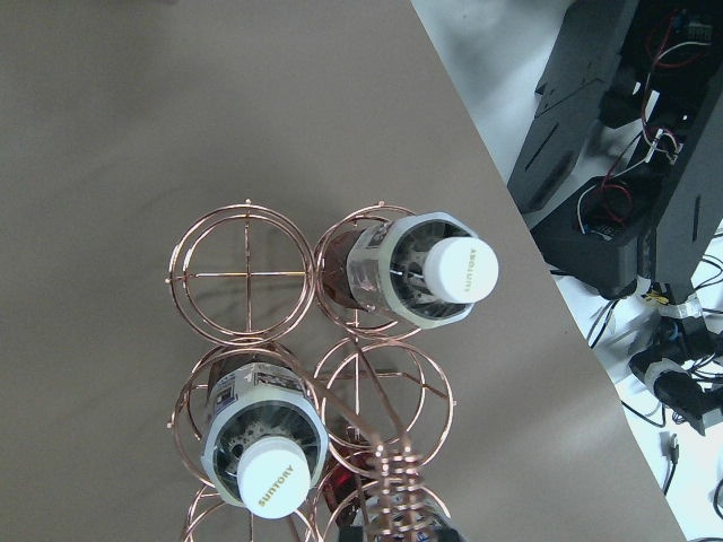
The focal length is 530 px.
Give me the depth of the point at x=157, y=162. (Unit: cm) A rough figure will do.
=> ~43 centimetres
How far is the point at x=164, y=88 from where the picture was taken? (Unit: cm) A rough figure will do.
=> ~43 centimetres
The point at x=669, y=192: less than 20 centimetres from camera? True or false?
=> false
